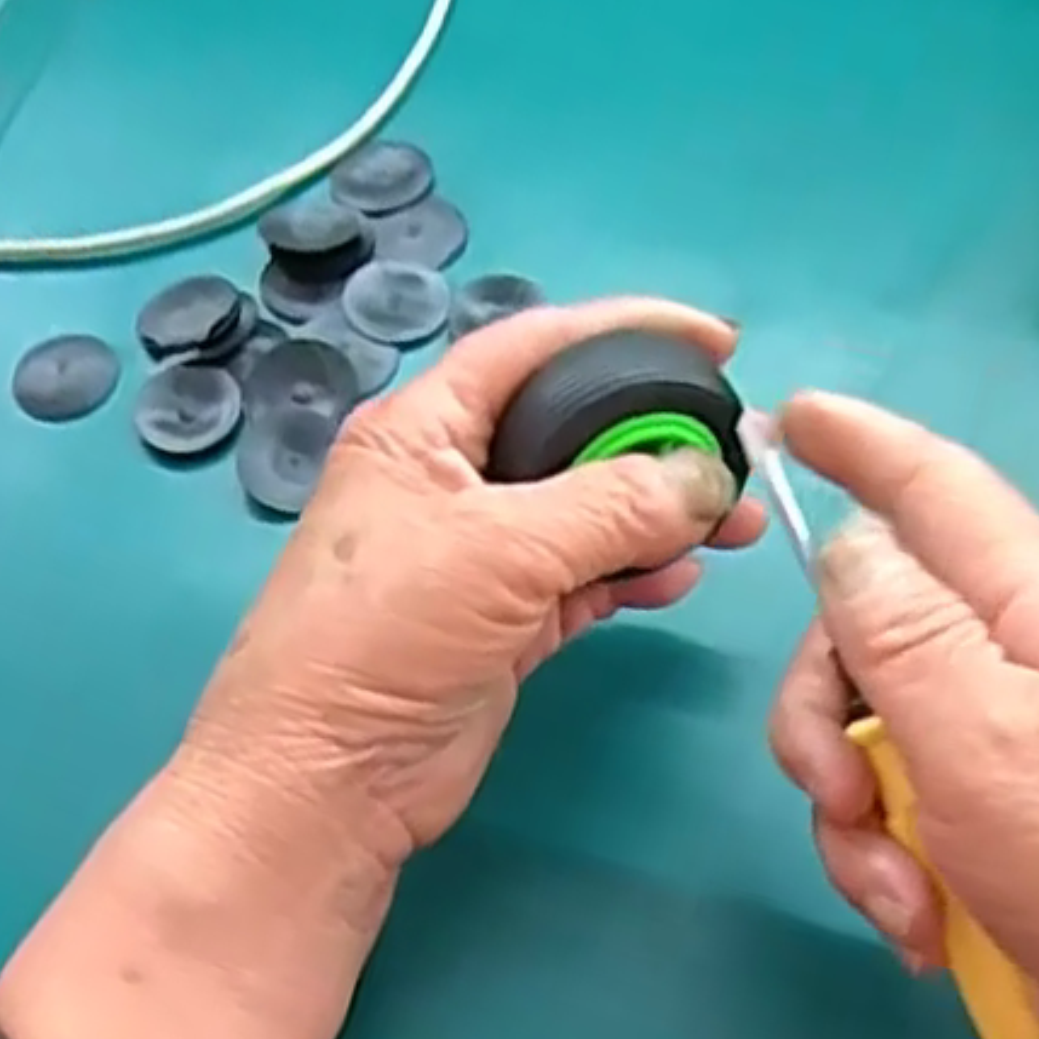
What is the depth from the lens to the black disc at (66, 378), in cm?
38.5
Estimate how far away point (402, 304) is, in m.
0.38
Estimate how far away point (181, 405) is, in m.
0.37
